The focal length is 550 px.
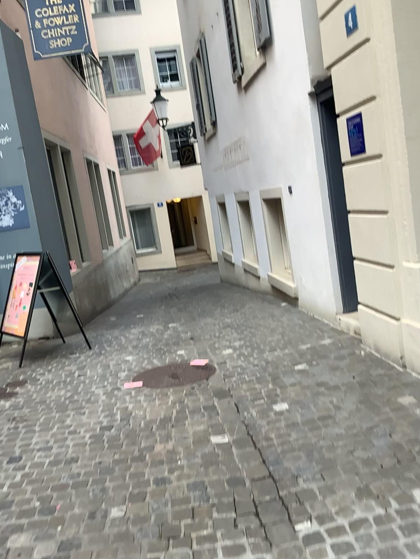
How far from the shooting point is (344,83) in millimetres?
3941

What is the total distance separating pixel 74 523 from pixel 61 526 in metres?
0.06

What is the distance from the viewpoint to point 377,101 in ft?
11.6

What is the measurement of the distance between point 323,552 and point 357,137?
9.11 ft

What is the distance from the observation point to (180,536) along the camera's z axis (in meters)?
2.40

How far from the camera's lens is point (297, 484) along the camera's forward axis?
267cm

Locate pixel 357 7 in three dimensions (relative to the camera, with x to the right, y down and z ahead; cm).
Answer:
(97, -180, 357)

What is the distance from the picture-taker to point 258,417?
3500mm

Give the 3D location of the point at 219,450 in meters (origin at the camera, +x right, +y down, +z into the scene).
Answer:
(0.06, 0.96, 3.13)

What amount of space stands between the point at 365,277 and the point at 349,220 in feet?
1.59

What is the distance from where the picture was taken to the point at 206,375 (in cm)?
452

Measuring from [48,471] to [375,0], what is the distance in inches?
134

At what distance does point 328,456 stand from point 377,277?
153 centimetres

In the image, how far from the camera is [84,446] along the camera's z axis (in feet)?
11.1

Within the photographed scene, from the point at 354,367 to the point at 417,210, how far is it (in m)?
1.24

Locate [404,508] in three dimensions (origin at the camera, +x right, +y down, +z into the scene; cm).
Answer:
(82, 97, 237)

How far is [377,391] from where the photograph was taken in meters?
3.54

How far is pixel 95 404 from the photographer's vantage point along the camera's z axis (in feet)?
13.5
